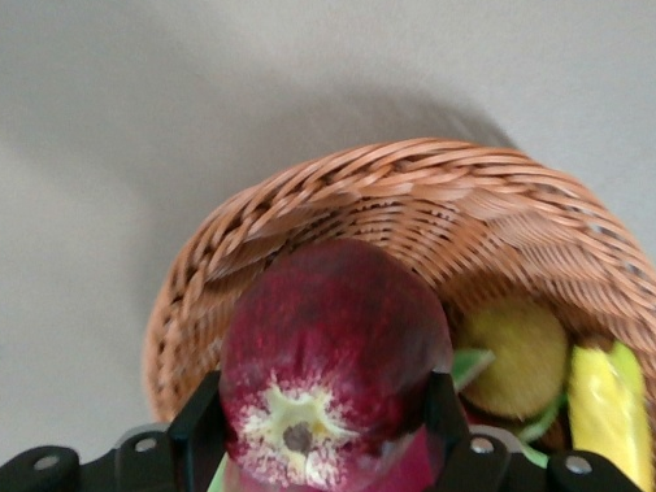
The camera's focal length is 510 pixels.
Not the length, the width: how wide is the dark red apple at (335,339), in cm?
6.1 cm
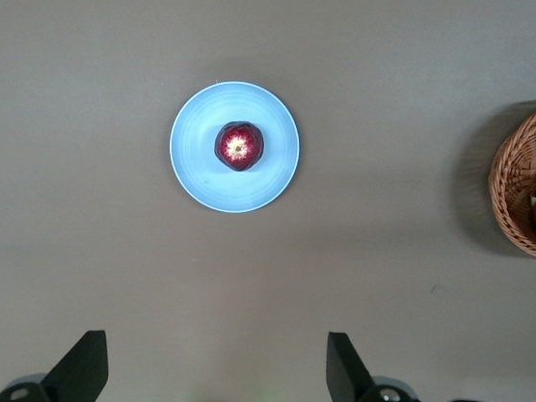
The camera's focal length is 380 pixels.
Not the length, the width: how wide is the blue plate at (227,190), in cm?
19.7 cm
